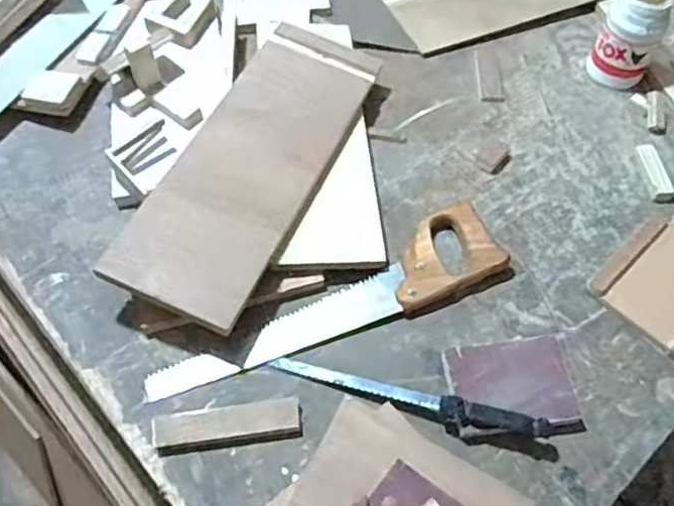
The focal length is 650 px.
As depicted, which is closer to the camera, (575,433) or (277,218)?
(575,433)

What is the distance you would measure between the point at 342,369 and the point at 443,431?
0.125 meters

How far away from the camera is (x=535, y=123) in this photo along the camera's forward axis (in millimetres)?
905

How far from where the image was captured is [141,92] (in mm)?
868

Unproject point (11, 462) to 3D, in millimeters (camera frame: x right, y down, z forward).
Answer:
(-703, 451, 1411)

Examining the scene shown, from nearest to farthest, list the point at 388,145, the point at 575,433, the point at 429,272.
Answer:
the point at 575,433
the point at 429,272
the point at 388,145

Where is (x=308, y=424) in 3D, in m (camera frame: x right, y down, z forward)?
(-0.029, 0.177, 0.672)

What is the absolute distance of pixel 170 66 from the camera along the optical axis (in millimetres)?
901

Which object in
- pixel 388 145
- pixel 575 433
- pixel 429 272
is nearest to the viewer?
pixel 575 433

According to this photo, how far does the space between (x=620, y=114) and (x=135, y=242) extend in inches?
26.64

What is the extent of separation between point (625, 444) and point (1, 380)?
3.290ft

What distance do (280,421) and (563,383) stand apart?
0.992 feet

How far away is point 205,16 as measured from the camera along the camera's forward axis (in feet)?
3.089

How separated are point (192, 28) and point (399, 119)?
1.053ft

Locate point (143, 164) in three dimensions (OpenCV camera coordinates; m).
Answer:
(-0.239, -0.109, 0.806)

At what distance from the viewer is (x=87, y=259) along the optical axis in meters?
0.771

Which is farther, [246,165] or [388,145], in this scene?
[388,145]

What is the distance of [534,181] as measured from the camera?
845 mm

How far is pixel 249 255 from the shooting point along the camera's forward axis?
0.704 meters

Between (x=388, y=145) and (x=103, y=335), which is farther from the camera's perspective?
(x=388, y=145)

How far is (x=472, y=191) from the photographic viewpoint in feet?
2.746

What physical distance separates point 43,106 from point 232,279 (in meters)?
0.378

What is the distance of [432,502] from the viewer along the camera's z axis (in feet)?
1.962
